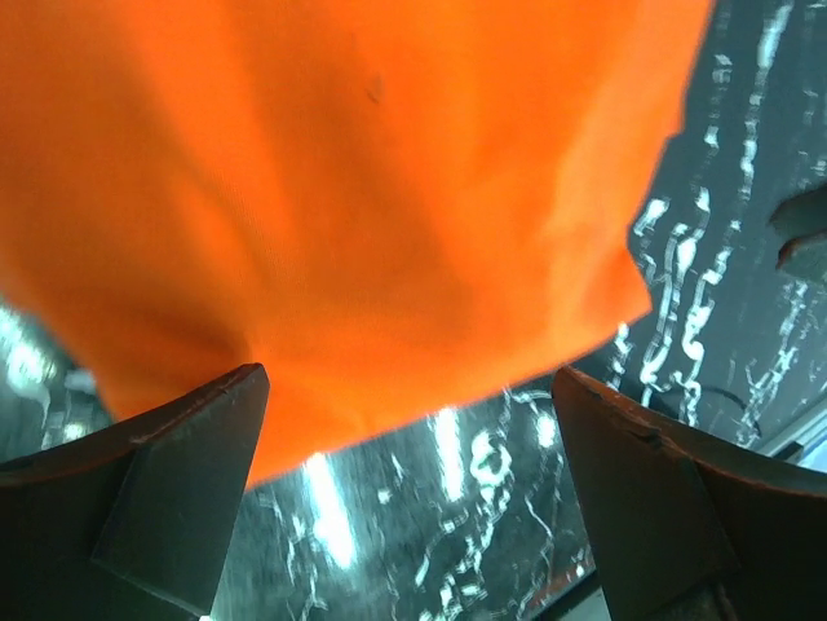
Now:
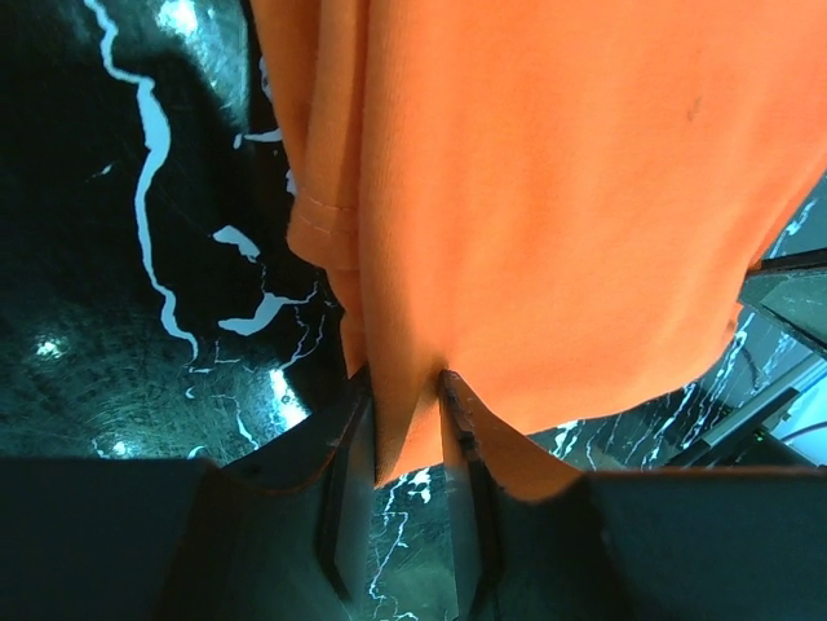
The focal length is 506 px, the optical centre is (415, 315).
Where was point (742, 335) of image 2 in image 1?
[693, 386]
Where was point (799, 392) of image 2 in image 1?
[805, 447]
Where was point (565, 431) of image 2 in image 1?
[491, 485]
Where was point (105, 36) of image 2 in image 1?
out of view
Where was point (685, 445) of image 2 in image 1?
hidden
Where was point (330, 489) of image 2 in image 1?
on the gripper
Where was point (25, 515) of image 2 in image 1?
on the gripper
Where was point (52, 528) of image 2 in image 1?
on the gripper
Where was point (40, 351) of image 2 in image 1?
out of view
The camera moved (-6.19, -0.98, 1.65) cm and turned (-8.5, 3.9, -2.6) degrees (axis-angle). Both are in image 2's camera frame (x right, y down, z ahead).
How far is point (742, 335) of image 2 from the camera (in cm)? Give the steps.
In image 1: (693, 386)
Lens distortion: small
Without the rotation = (693, 386) rotated by (8.5, -3.9, 2.6) degrees = (645, 321)
Disparity in x = 645 − 742 = -97 px
Pixels from centre = 645 − 415 = 230 px
Depth = (focal length × move right − pixels from centre × move ahead) ÷ disparity = (506 × (-6.19) − 230 × 1.65) ÷ (-97) = (-3132.14 − 379.5) ÷ (-97) = -3511.64 ÷ (-97) = 36.2 cm
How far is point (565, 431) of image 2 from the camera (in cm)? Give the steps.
In image 1: (491, 485)
Lens distortion: small
Without the rotation = (491, 485) rotated by (8.5, -3.9, 2.6) degrees = (448, 406)
Disparity in x = 448 − 565 = -117 px
Pixels from centre = 448 − 415 = 33 px
Depth = (focal length × move right − pixels from centre × move ahead) ÷ disparity = (506 × (-6.19) − 33 × 1.65) ÷ (-117) = (-3132.14 − 54.45) ÷ (-117) = -3186.59 ÷ (-117) = 27.2 cm
